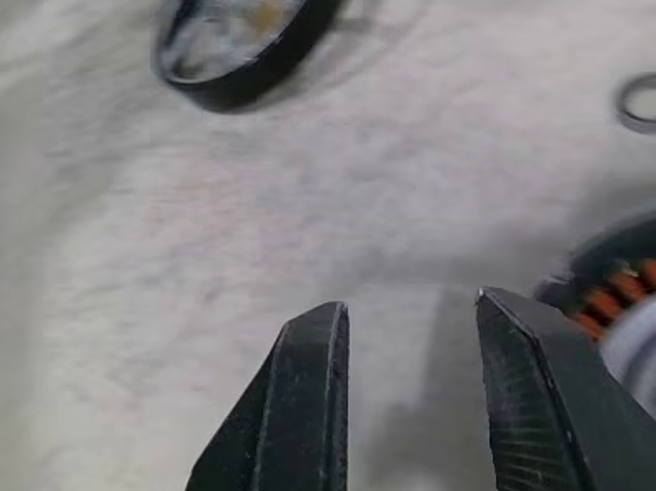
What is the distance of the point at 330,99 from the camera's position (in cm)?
21.8

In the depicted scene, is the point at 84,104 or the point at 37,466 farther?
the point at 84,104

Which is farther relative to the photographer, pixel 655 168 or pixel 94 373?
pixel 94 373

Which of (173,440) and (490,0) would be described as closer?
(173,440)

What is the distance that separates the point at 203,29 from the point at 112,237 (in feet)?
0.28

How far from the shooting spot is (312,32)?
226 millimetres

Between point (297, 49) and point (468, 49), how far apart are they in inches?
2.28

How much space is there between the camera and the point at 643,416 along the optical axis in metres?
0.06

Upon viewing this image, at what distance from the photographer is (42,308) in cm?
21.5

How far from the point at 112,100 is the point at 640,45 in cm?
19.2

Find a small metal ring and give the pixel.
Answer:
(651, 102)

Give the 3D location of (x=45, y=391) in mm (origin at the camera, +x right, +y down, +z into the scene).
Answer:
(-83, 43, 196)

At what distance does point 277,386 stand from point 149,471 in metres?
0.11

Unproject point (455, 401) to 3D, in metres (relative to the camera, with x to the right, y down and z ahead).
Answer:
(0.029, 0.036, 0.148)

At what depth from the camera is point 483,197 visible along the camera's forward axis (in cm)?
17.5

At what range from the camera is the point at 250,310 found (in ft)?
0.60

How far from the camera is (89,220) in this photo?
23.0 centimetres

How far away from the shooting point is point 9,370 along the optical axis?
8.11 inches
